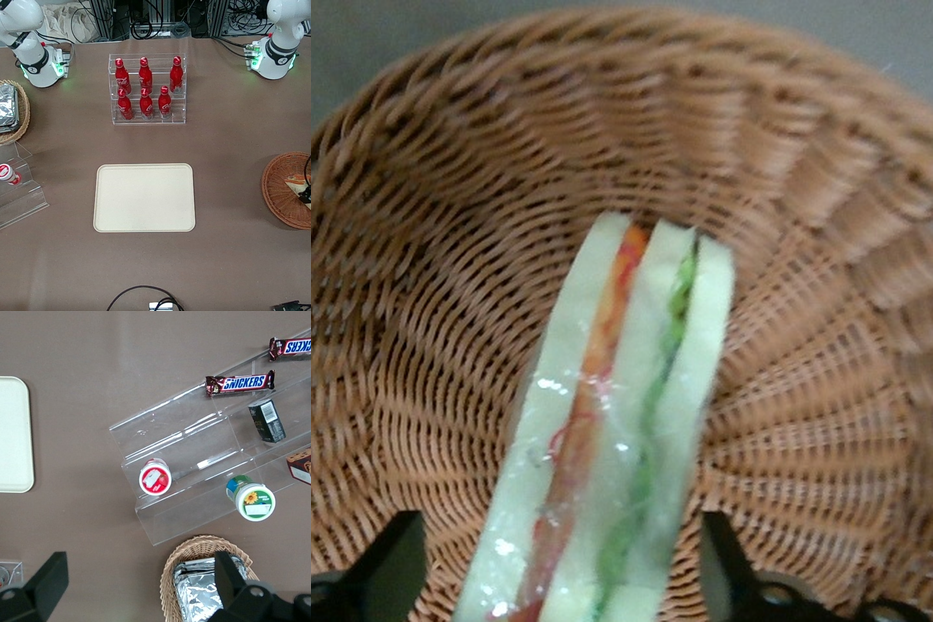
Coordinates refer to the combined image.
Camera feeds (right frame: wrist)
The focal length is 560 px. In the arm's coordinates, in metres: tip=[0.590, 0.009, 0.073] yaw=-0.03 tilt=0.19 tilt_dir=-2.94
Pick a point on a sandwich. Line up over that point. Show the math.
Sandwich: at (610, 471)
Where the gripper would land: (566, 527)
Error right in the image ≈ 0.016 m
Error up in the image ≈ 0.025 m
Image right, in the arm's axes = (cos(yaw), sin(yaw)) = (cos(-0.03), sin(-0.03)) = (1.000, -0.030)
Image up, in the arm's axes = (-sin(yaw), cos(yaw)) = (0.030, 1.000)
Move = error right × image right + error up × image up = 0.016 × (1.000, -0.030) + 0.025 × (0.030, 1.000) = (0.017, 0.025) m
New position = tip + move = (0.590, 0.009) + (0.017, 0.025) = (0.607, 0.034) m
Length of the move = √(0.017² + 0.025²) = 0.030 m
Already lined up (within 0.02 m)? 0.030 ≥ 0.02, so no
